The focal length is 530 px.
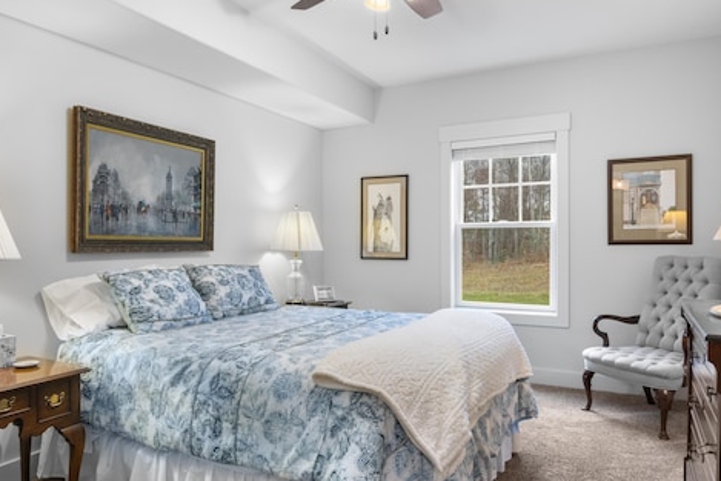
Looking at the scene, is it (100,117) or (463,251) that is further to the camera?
(463,251)

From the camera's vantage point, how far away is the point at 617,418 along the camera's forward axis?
3796 millimetres

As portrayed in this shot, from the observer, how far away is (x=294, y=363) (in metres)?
2.16

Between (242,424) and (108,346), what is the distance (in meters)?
0.95

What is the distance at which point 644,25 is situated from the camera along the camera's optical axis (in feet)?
12.8

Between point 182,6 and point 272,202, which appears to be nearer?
point 182,6

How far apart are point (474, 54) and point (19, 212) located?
3.48 metres

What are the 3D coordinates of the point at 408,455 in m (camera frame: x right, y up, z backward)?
(0.17, -0.77, -1.92)

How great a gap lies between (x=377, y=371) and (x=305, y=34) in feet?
9.41

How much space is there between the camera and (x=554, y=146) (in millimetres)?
4678

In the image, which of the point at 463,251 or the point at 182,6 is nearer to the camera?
the point at 182,6

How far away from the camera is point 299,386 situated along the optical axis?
2048 mm

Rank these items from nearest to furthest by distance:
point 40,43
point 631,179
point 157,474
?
point 157,474
point 40,43
point 631,179

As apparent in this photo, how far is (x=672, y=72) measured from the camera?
424cm

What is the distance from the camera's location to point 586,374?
3.94m

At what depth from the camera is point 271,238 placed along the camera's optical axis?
15.7ft

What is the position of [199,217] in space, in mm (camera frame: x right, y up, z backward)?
(-1207, 171, -3947)

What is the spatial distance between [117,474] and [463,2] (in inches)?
132

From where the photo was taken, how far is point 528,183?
4.86 meters

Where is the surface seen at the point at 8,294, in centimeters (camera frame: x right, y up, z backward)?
(-184, -28, -271)

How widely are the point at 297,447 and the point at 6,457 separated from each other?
178 cm

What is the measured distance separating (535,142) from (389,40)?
1.59 m

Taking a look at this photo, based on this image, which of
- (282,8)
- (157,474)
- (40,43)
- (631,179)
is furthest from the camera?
(631,179)
